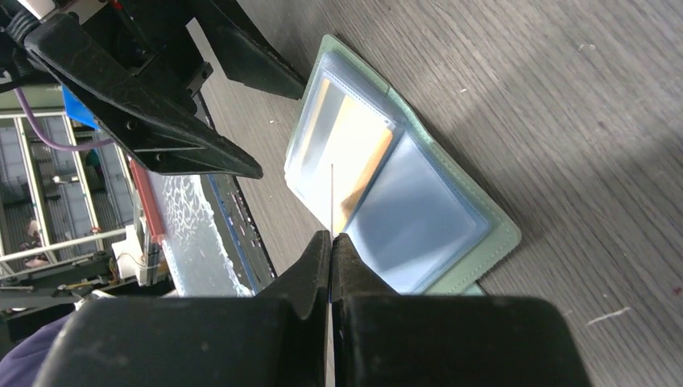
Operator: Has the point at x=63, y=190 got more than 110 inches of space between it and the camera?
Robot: Yes
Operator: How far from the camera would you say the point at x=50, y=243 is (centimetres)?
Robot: About 313.9 centimetres
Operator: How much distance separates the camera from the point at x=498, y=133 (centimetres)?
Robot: About 14.7 centimetres
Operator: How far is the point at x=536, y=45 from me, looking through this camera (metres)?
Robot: About 0.128 metres
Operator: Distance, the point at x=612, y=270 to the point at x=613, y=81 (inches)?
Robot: About 2.6 inches
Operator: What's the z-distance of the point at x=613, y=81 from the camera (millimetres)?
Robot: About 113 millimetres
